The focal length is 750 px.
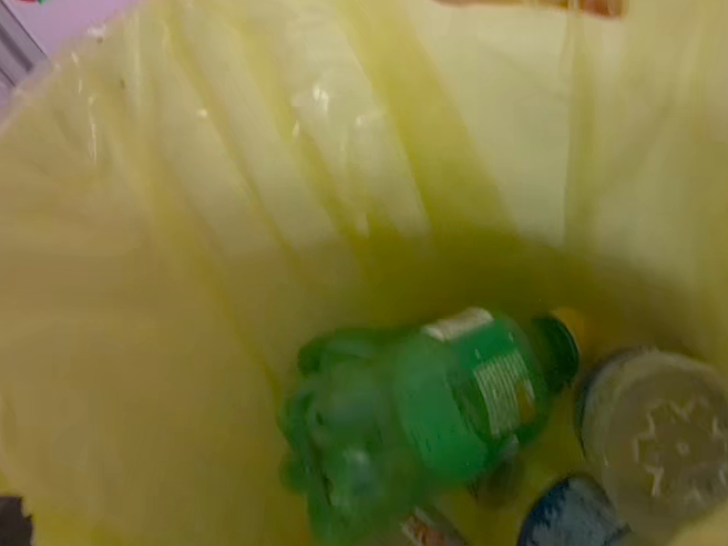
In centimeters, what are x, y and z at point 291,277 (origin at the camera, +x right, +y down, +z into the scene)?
(-3.5, 0.0, 38.2)

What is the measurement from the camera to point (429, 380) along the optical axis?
342mm

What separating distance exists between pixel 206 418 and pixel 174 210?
3.47 inches

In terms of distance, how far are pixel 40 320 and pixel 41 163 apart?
0.170ft

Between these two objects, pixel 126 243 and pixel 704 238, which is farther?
pixel 126 243

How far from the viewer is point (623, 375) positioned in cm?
34.3

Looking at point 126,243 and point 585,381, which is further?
point 585,381

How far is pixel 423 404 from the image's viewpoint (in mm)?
342

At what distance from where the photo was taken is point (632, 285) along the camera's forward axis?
1.169ft

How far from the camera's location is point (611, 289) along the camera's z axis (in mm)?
373

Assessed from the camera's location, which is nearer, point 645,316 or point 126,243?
point 126,243

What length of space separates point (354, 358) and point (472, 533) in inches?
4.09

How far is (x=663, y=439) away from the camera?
1.067ft

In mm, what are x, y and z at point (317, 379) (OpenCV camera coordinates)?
(-21, 45, 376)

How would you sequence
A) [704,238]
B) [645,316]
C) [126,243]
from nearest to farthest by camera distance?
[704,238]
[126,243]
[645,316]

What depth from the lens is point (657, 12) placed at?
231 mm

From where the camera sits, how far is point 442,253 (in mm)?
405

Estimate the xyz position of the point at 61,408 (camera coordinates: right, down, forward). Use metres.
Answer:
(-0.105, 0.041, 0.279)

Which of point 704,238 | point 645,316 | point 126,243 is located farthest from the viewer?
point 645,316

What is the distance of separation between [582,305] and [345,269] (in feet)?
0.412

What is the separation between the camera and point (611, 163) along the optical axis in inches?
12.05

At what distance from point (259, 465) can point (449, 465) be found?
3.63 inches

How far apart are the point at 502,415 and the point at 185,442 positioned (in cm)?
13.7
